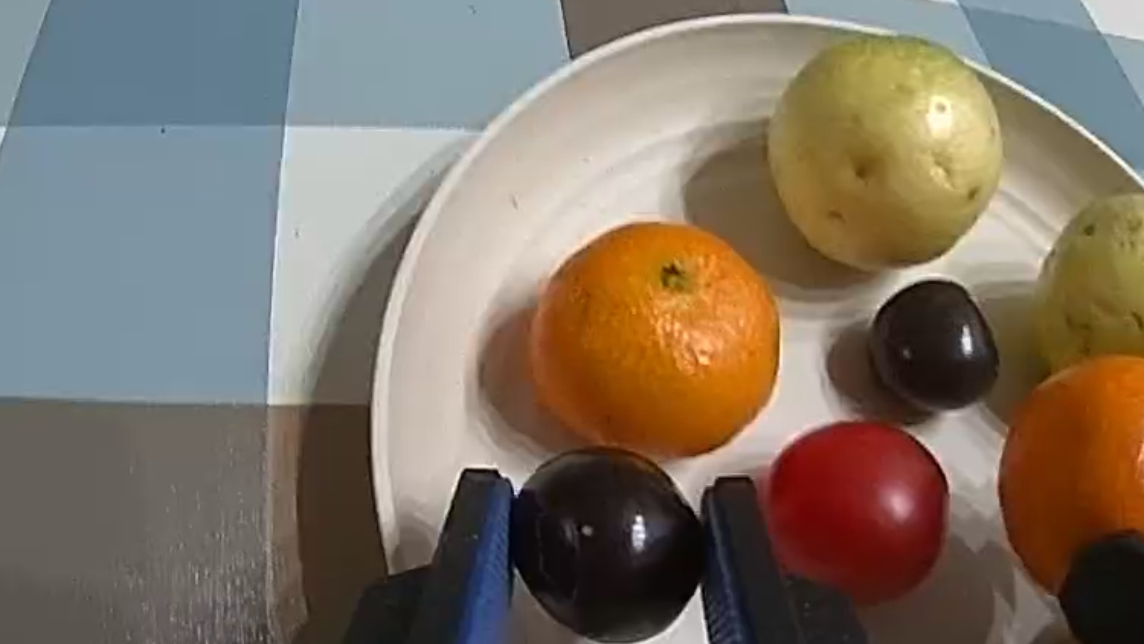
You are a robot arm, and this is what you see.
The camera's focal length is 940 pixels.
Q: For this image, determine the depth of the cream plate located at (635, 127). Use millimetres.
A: roughly 194 mm
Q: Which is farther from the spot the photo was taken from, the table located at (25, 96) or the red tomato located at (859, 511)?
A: the table
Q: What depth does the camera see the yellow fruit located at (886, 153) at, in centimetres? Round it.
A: roughly 16 cm
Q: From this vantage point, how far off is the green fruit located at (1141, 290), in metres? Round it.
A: roughly 0.16 m
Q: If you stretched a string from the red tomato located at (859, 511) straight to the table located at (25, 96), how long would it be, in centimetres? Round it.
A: roughly 19 cm
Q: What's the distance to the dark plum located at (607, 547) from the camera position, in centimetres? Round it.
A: roughly 11 cm
